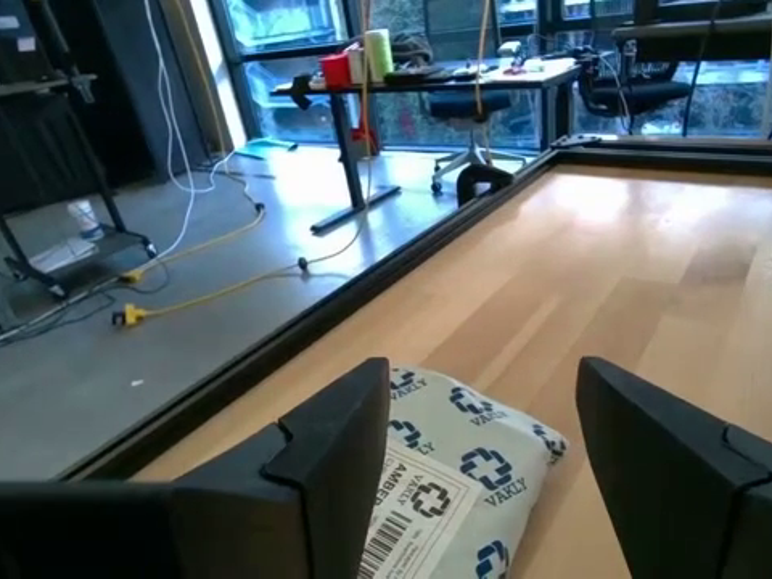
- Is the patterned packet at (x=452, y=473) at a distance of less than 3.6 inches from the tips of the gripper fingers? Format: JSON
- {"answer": false}
